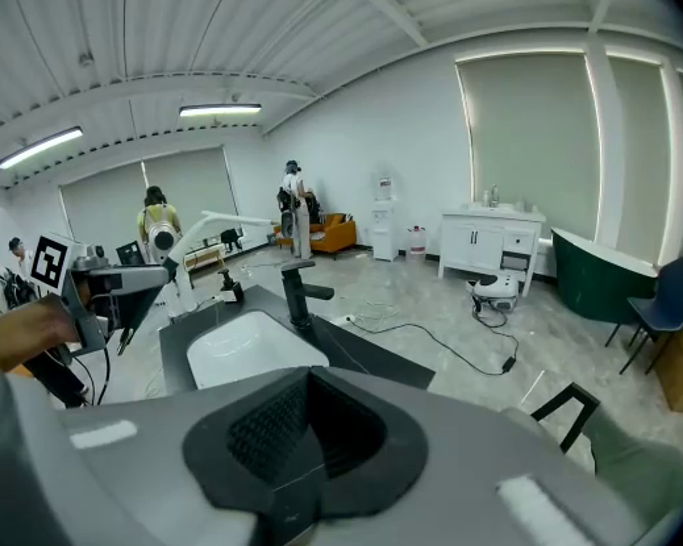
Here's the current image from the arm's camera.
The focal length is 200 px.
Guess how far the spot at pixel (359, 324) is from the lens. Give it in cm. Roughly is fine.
177
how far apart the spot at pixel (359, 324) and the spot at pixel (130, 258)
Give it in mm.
3680
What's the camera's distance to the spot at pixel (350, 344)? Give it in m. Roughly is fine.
0.51
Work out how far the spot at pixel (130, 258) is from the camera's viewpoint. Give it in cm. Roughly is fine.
219
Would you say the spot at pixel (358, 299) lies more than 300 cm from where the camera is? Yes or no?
no
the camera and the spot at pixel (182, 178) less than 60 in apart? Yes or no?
no
